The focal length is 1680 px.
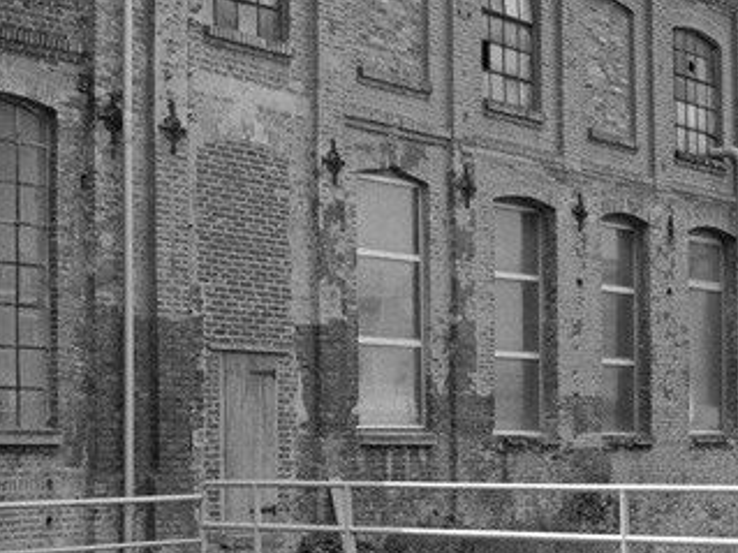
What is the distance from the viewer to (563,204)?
23159mm

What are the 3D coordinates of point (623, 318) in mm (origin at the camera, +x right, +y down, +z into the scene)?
(3703, 616, 24691)

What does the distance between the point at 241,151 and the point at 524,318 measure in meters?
5.84

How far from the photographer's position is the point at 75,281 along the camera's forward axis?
16.6 m

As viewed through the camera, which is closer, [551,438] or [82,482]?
[82,482]

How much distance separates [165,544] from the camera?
51.4ft

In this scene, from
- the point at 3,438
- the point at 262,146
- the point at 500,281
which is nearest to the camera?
the point at 3,438

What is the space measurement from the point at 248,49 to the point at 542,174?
5694mm

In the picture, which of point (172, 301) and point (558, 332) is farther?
point (558, 332)

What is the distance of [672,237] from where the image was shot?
25.5m

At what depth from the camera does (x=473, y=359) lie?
70.0ft

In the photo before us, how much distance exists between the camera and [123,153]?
1705 cm

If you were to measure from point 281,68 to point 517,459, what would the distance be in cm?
621

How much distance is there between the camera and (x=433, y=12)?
21475 mm

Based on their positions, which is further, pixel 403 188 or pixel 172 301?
pixel 403 188

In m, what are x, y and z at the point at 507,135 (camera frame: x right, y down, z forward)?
(1.83, -1.86, 22.43)

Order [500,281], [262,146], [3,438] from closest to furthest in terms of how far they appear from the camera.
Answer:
[3,438], [262,146], [500,281]

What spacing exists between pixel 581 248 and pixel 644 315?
187cm

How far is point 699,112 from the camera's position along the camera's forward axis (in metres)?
26.7

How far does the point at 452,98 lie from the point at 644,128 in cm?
472

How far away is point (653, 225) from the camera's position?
82.0ft

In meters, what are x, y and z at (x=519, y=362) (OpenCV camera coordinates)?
(2.02, 1.16, 22.66)

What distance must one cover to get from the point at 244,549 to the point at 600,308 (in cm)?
798
